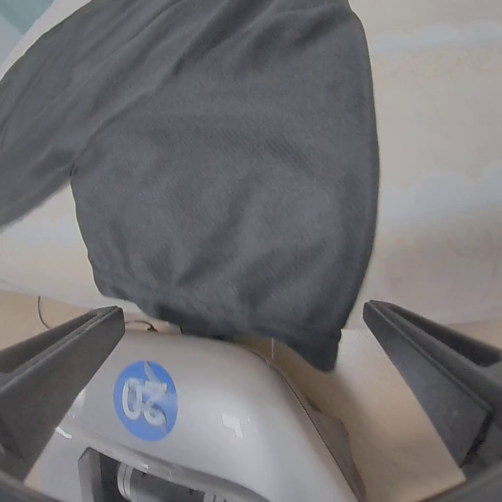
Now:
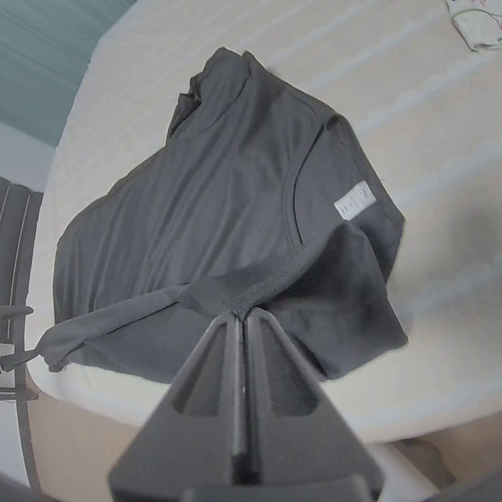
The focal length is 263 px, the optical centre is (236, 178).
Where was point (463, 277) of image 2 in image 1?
[426, 33]
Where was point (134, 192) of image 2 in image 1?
[89, 15]
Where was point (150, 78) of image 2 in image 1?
out of view
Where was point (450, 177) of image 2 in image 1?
out of view
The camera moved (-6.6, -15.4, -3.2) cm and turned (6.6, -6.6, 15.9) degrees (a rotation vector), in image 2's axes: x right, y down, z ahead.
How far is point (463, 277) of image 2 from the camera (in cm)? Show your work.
In image 1: (426, 33)
Lens distortion: too large to triangulate
Depth ≈ 13.6 cm
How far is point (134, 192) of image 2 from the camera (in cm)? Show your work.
In image 1: (89, 15)
Lens distortion: too large to triangulate
Depth ≈ 38.1 cm
